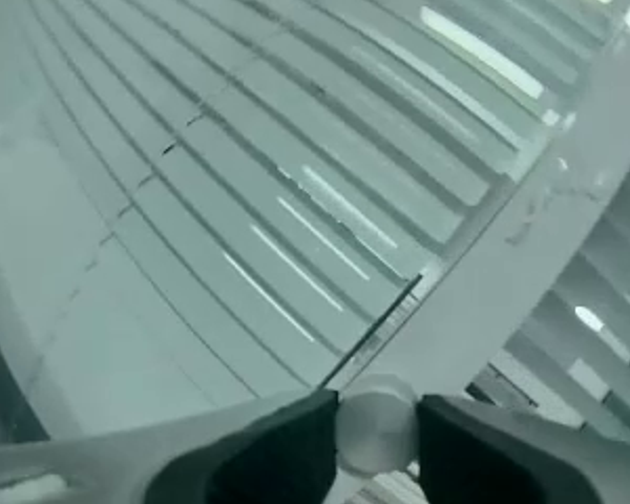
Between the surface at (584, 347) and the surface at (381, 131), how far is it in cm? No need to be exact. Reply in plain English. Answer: My estimate is 14 centimeters.
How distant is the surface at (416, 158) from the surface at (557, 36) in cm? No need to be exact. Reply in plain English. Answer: 11 centimeters
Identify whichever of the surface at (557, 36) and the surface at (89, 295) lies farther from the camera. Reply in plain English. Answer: The surface at (89, 295), I'd say.
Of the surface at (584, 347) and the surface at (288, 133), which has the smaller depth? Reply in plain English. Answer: The surface at (584, 347), it seems.
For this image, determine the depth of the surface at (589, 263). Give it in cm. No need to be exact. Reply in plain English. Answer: I'd estimate 11 centimeters.
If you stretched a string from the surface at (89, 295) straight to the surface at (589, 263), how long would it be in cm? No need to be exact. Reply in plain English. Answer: It comes to 27 centimeters.
